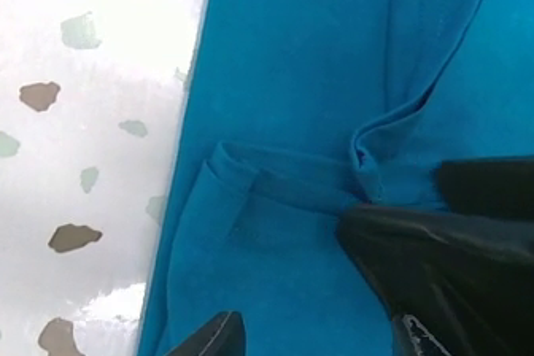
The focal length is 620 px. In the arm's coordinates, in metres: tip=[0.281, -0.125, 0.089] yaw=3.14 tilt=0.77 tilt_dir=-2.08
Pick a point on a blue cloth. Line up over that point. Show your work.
Blue cloth: pixel (429, 0)
Spot straight below the gripper: (234, 258)
Offset right in the image ≈ 0.074 m
Offset up in the image ≈ 0.089 m
Image right, in the arm's axes = (cos(yaw), sin(yaw)) = (cos(3.14), sin(3.14)) = (-1.000, 0.002)
Image up, in the arm's axes = (-sin(yaw), cos(yaw)) = (-0.002, -1.000)
Move = offset right × image right + offset up × image up = 0.074 × (-1.000, 0.002) + 0.089 × (-0.002, -1.000) = (-0.074, -0.089) m
Target = tip + move = (0.281, -0.125) + (-0.074, -0.089) = (0.207, -0.214) m
Distance to move = √((-0.074)² + (-0.089)²) = 0.116 m
Lined up already (within 0.02 m)? 0.116 ≥ 0.02, so no
